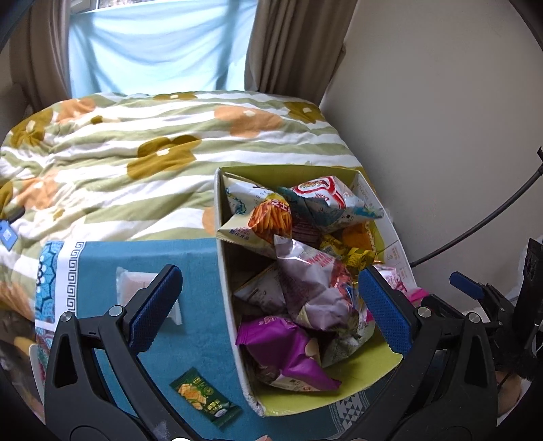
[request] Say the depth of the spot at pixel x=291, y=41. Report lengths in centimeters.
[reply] 91.7 centimeters
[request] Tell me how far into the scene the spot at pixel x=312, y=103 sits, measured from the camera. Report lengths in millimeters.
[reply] 1175 millimeters
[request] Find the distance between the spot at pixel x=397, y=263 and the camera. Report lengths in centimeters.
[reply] 25.7 centimeters
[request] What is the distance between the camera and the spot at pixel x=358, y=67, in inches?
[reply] 34.5 inches
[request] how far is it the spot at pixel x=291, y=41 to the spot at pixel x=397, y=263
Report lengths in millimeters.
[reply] 1228 millimeters
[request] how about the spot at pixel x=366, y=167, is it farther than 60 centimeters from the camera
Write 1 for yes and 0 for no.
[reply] 1
